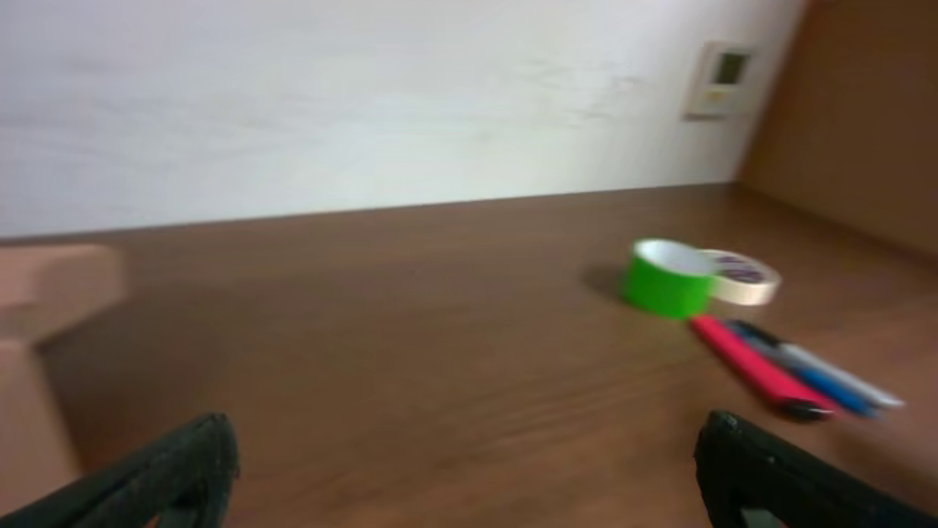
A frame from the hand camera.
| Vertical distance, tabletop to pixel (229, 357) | 0.000 metres. |
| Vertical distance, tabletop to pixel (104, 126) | 0.114 metres. |
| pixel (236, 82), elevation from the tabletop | 0.159 metres. |
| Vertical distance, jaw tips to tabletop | 0.179 metres. |
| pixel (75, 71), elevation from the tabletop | 0.166 metres. |
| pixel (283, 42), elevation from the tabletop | 0.202 metres. |
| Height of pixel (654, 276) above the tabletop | 0.032 metres. |
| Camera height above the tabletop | 0.254 metres. |
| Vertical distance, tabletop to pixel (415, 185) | 0.027 metres. |
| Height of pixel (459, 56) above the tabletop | 0.196 metres. |
